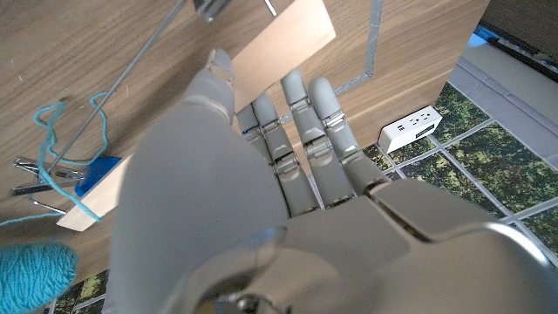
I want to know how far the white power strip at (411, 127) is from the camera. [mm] 514 millimetres
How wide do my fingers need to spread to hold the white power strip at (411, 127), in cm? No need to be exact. 7 centimetres
